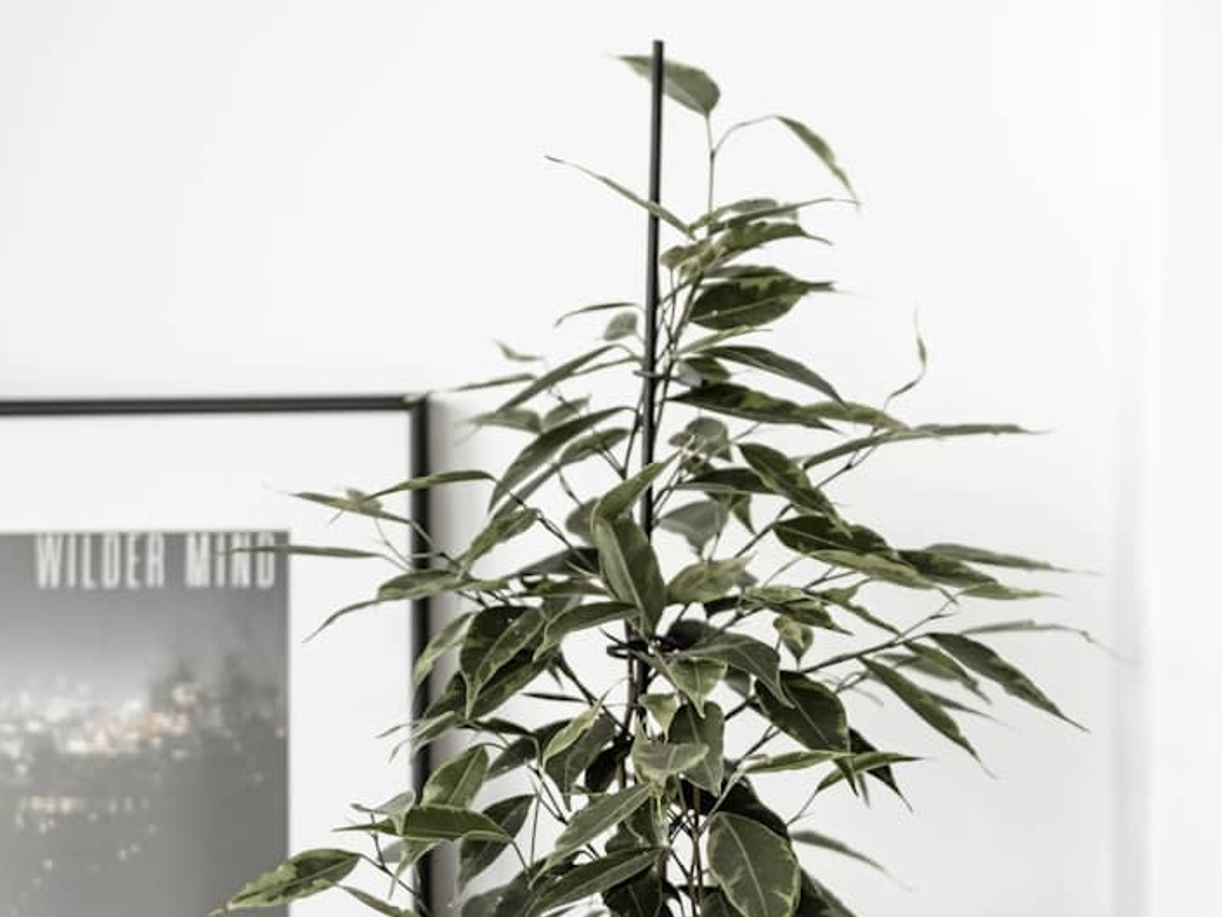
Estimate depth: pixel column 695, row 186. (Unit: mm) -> 1329 mm from the camera.
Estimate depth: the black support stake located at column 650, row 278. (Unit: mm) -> 1139 mm from the camera.
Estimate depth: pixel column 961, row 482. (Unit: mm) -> 1324 mm from the camera.
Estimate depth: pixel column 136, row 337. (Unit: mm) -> 1354 mm from the camera.
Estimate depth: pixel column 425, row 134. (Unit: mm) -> 1345 mm from the camera.
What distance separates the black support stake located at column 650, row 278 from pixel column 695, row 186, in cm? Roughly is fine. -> ~20 cm
